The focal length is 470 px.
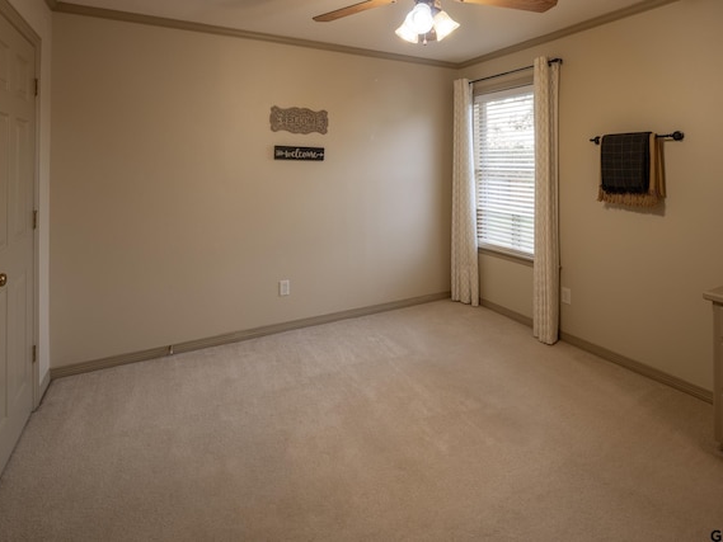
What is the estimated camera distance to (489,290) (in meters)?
4.78

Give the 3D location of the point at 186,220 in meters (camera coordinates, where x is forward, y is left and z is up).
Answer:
(3.65, 1.36, 0.39)

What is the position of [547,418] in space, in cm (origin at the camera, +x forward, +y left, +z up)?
(272, -108, -86)

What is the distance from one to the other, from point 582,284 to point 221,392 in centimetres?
284

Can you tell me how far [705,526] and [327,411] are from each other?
6.15 ft

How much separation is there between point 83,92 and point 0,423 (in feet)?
7.11

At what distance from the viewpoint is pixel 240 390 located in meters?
3.13

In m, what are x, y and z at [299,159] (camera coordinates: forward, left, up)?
(4.05, 0.54, 0.96)

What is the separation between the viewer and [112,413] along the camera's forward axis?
9.32ft

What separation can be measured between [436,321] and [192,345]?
2178 mm

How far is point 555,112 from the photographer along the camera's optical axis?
3.72 m

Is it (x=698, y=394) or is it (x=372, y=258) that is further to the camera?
(x=372, y=258)

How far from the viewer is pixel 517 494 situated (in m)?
2.08

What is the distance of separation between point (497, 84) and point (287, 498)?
12.7ft

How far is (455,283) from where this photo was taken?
5.02 metres

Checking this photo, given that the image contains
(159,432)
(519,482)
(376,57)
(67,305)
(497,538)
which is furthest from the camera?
(376,57)

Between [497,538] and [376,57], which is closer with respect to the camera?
[497,538]

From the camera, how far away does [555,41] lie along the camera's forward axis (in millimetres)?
3700

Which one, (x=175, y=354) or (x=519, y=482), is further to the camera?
(x=175, y=354)

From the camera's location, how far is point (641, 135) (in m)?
3.04

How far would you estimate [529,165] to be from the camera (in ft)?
13.6

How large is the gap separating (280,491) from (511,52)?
394cm

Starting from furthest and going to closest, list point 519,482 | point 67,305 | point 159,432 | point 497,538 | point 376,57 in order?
point 376,57, point 67,305, point 159,432, point 519,482, point 497,538
